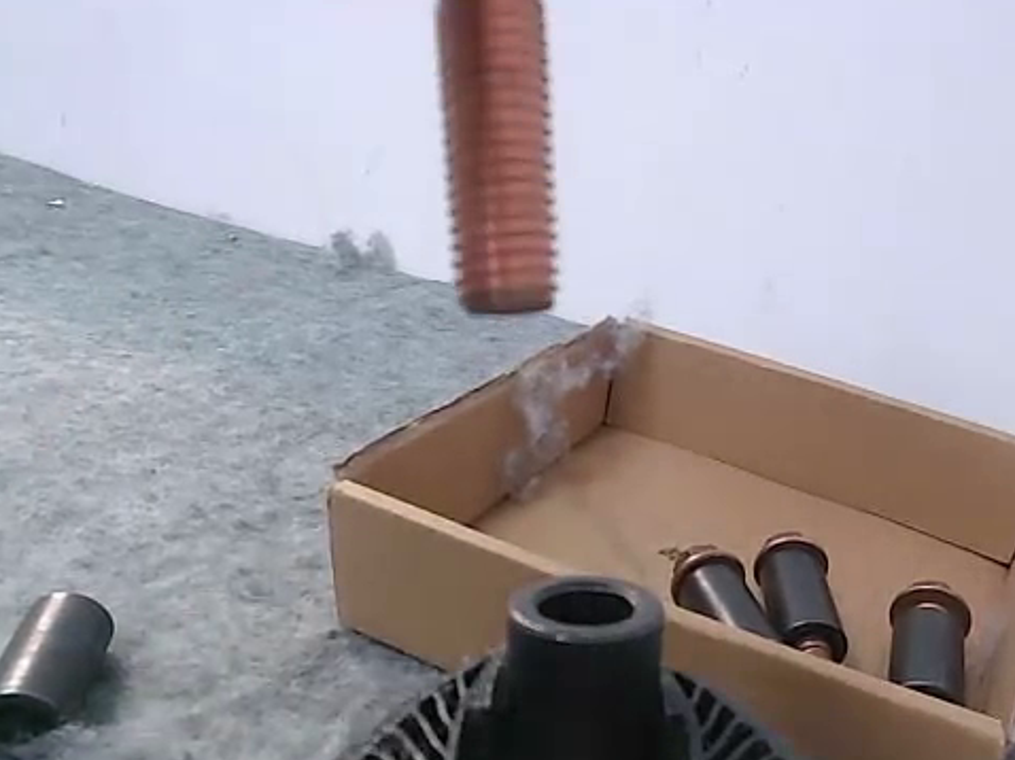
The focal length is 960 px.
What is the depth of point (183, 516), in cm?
29.9
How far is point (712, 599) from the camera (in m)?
0.260
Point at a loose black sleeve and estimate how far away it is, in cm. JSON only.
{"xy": [41, 665], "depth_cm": 21.9}
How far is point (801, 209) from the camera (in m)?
0.423
